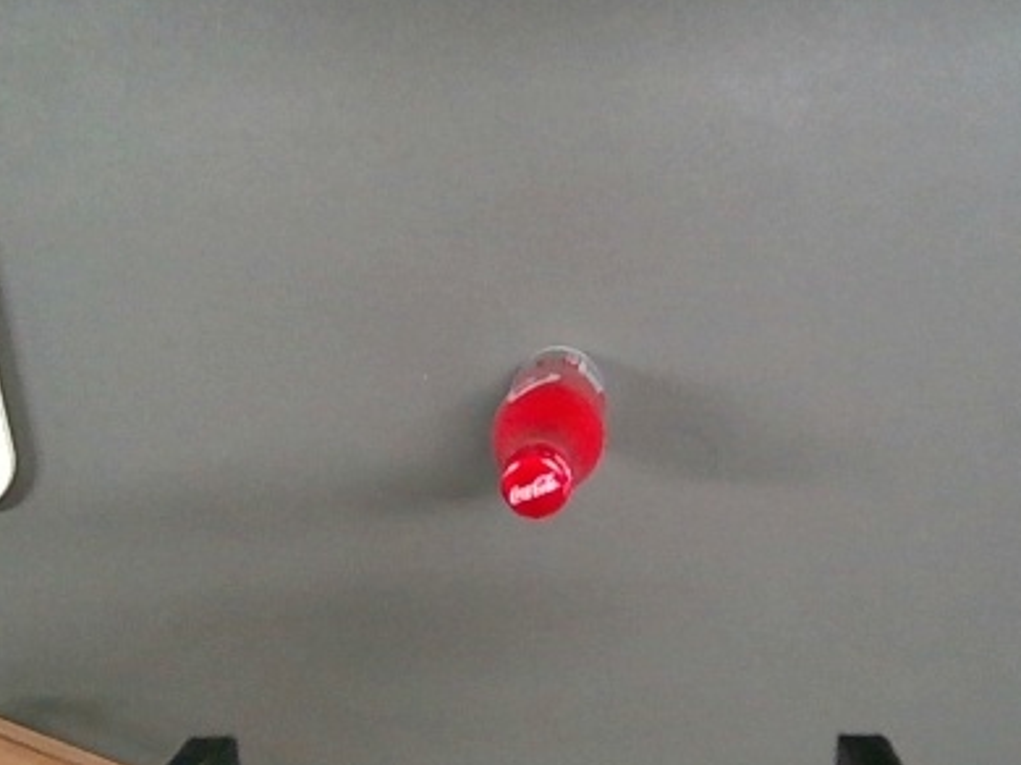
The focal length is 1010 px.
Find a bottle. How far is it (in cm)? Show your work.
Location: (553, 417)
Edges: (493, 429), (603, 435)
Size in pixels = √((603 - 493)² + (435 - 429)²) = 110 px
Physical size ≈ 5.2 cm
Distance from the camera = focal length × physical size / size in pixels = 1010 × 5.2 / 110 = 47.7 cm
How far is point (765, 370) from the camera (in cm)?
57.7
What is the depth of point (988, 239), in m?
0.563
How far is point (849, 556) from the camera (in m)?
0.595
